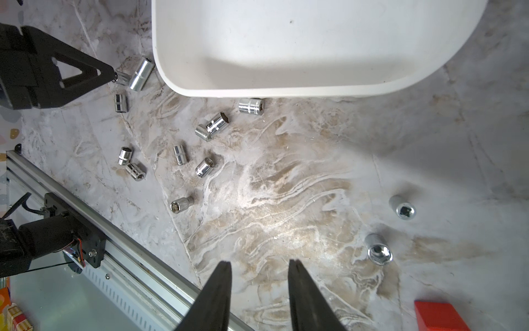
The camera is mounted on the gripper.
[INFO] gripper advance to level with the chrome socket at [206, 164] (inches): 5.7
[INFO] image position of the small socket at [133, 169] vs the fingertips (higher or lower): higher
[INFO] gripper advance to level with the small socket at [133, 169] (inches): 7.4
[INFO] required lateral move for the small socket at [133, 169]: left
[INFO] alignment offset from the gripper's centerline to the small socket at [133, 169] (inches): left 7.9 / down 1.8
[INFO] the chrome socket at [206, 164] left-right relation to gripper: left
